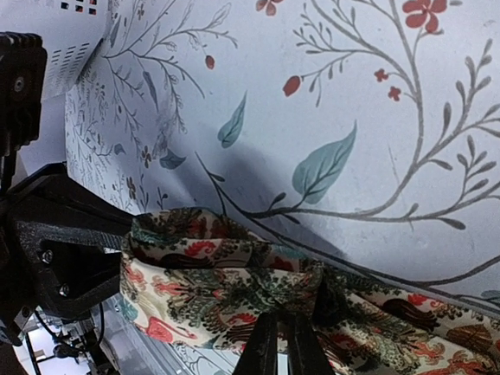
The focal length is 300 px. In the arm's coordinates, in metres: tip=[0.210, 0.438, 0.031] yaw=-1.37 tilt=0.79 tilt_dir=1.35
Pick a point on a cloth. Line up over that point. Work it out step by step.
Cloth: pixel (201, 277)
Where the gripper would land: (282, 323)
Error right in the image ≈ -0.014 m
Error up in the image ≈ 0.021 m
Image right, in the arm's axes = (cos(yaw), sin(yaw)) = (cos(-1.37), sin(-1.37)) = (0.199, -0.980)
Image up, in the arm's axes = (-sin(yaw), cos(yaw)) = (0.980, 0.199)
Move = error right * image right + error up * image up = -0.014 * (0.199, -0.980) + 0.021 * (0.980, 0.199) = (0.018, 0.018) m
New position = tip + move = (0.210, 0.438) + (0.018, 0.018) = (0.228, 0.456) m
Distance to move = sqrt(0.018^2 + 0.018^2) = 0.025 m
Lined up before moving (within 0.02 m)? 0.025 >= 0.02, so no
